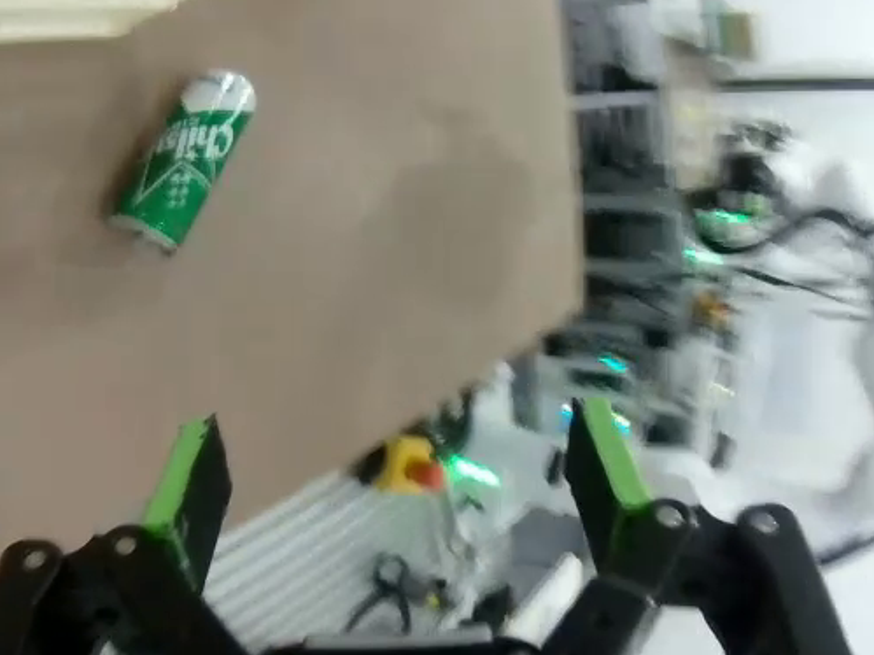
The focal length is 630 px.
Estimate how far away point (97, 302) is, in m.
0.413
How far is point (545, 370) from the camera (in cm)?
306.3
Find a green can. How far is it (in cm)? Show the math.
Position in the image: (162, 200)
Opposite edges: (159, 139), (219, 173)
Size in the image = √((219 − 159)² + (173 − 139)²) = 69 px
Real size ≈ 4.7 cm
Depth = focal length × real size ÷ size in the image = 630 × 4.7 ÷ 69 = 42.9 cm
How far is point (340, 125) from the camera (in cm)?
58.6
